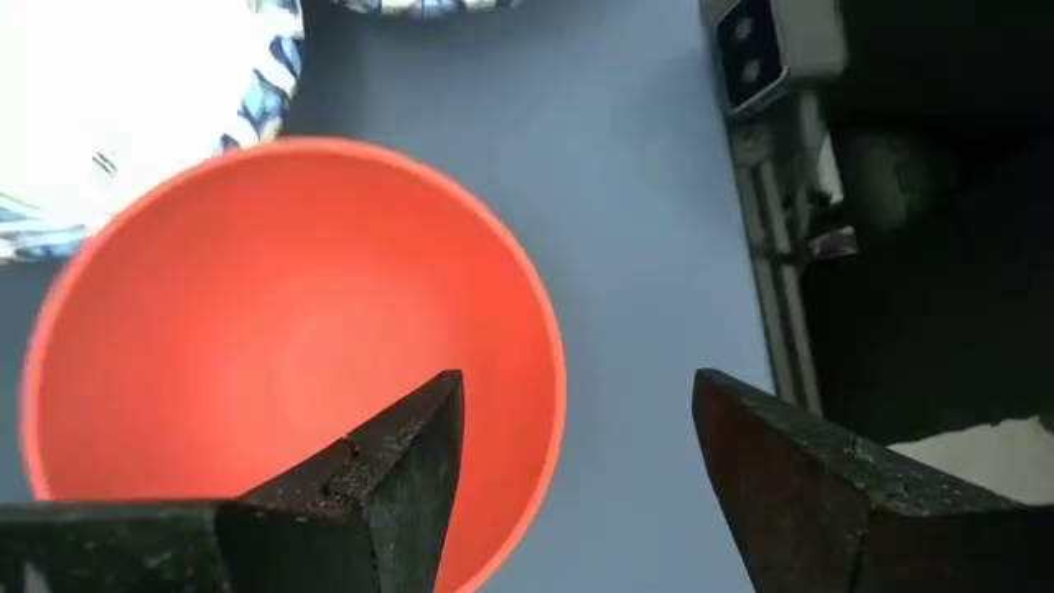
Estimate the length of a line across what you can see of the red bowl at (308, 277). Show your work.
True size ≈ 15.2 cm
Opposite edges: (53, 286), (563, 404)
Size in pixels = √((563 - 53)² + (404 - 286)²) = 523 px
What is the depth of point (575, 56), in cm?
25.5
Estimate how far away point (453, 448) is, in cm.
9.3
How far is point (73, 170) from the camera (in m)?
0.208
